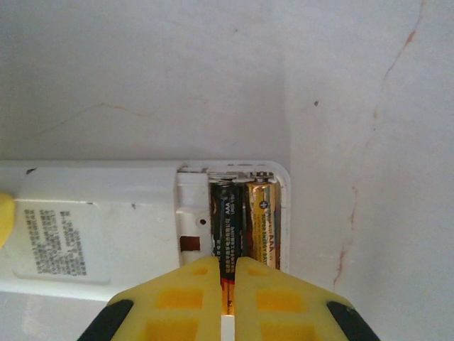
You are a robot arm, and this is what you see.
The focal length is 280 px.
**In a mirrored copy of the camera image, which side of the gold battery at (262, 224) would the white remote at (106, 227) appear on: left or right?**
Right.

**To narrow the gap between the white remote at (106, 227) and the gold battery at (262, 224) by nudging only the gold battery at (262, 224), which side of the gold battery at (262, 224) do you touch, left or right, in the camera's view?**
Right.

